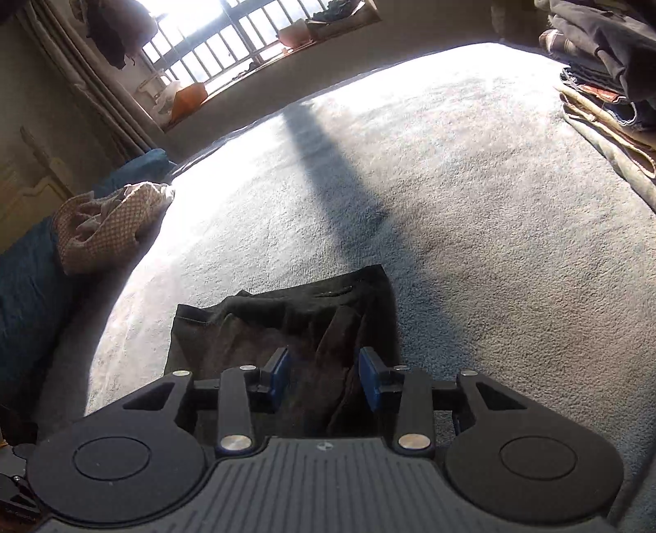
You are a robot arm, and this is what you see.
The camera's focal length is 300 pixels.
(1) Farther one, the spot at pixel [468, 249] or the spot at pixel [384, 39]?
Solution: Between the spot at pixel [384, 39] and the spot at pixel [468, 249], the one that lies farther from the camera is the spot at pixel [384, 39].
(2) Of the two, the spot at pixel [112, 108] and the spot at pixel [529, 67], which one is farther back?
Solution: Ranking the spot at pixel [112, 108] and the spot at pixel [529, 67] by depth, the farther comes out as the spot at pixel [112, 108].
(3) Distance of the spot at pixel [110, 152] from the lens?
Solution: The distance from the camera to the spot at pixel [110, 152] is 135.0 cm.
